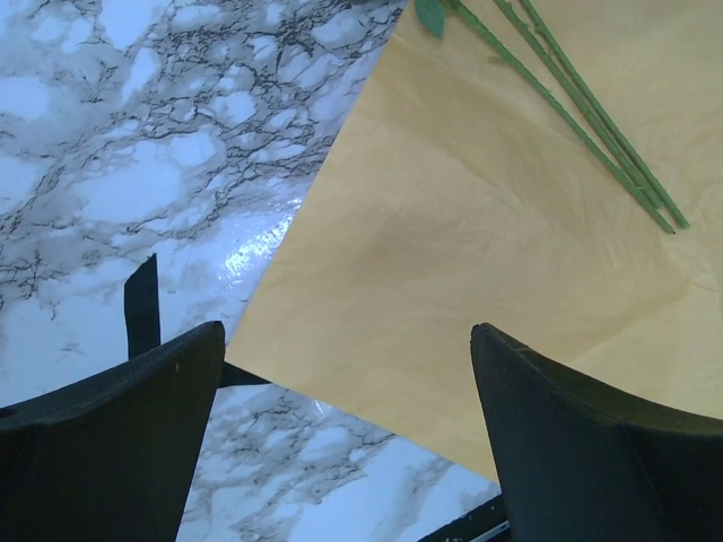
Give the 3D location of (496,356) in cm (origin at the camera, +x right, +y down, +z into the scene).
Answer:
(3.7, 2.2, 12.3)

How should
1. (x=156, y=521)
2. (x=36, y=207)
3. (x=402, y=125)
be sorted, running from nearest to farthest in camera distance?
(x=156, y=521)
(x=402, y=125)
(x=36, y=207)

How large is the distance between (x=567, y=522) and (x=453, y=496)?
302 millimetres

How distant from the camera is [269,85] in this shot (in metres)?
0.313

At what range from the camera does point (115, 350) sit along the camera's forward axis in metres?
0.333

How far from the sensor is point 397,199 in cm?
30.3

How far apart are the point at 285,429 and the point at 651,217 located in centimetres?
32.0

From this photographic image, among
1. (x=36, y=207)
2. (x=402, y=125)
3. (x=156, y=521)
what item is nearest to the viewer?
(x=156, y=521)

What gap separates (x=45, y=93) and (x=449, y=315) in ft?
1.082

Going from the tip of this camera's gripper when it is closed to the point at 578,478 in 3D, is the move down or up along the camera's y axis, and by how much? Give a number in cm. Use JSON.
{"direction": "down", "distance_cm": 1.7}

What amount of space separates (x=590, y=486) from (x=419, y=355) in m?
0.256

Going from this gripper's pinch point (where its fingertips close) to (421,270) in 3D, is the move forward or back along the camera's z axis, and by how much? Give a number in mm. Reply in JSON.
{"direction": "forward", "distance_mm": 165}

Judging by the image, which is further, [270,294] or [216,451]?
[216,451]

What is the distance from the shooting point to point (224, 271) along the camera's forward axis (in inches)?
12.91

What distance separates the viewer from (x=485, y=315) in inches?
12.85

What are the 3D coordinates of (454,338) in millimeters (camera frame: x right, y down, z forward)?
(67, 46, 328)

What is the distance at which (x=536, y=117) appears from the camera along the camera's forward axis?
0.313 meters

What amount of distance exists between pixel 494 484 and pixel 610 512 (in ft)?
1.046

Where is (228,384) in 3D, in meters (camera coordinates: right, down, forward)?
(-0.104, 0.083, 0.337)

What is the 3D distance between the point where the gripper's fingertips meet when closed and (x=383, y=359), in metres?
0.183

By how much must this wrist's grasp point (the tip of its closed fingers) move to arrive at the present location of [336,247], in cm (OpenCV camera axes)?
(-1.3, -3.8, 15.6)

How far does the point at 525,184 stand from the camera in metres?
0.315

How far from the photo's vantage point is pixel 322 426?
34.3 cm

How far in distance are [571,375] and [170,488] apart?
0.326 ft

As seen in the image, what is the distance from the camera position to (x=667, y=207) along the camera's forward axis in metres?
0.324

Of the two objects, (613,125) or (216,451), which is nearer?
(613,125)
